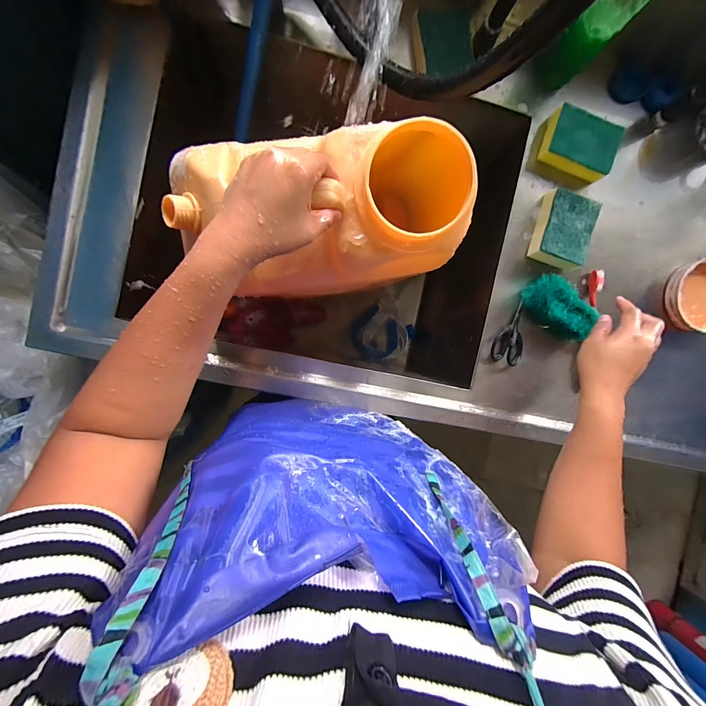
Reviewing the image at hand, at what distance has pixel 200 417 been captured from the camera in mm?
735

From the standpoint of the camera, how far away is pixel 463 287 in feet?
2.26

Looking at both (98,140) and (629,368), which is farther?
(98,140)

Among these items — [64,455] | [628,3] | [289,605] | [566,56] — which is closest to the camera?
[289,605]

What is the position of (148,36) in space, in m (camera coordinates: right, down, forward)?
(-0.299, -0.464, 0.461)

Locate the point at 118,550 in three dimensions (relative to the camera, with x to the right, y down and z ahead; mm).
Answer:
(-140, 118, 189)

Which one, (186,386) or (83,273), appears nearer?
(186,386)

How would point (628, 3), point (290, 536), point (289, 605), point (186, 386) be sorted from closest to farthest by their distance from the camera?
point (289, 605) → point (290, 536) → point (186, 386) → point (628, 3)

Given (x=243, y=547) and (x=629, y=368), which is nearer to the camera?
(x=243, y=547)

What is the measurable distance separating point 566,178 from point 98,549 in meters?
0.68

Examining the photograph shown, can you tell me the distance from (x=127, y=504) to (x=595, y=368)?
0.50 meters

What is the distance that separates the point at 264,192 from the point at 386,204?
1.233 ft

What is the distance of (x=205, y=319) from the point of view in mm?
277

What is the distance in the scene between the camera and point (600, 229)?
1.590 ft

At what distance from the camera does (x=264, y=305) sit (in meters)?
0.76

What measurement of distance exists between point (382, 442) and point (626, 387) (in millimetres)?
324

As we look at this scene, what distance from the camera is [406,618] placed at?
6.11 inches

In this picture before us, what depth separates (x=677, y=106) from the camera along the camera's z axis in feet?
1.50

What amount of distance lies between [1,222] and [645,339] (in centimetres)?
86.0

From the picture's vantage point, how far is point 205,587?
0.489 ft

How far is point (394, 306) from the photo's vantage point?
0.84 m

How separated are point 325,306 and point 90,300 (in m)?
0.45

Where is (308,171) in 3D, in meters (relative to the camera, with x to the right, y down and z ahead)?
(-0.037, -0.151, 0.262)
